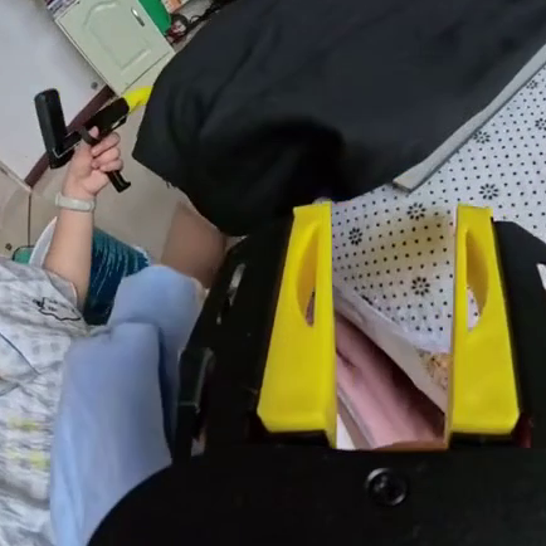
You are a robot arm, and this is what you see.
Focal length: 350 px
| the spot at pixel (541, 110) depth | 16.5cm. |
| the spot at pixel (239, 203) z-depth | 32.0cm. |
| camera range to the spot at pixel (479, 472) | 4.5cm. |
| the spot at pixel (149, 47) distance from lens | 179.7cm. |
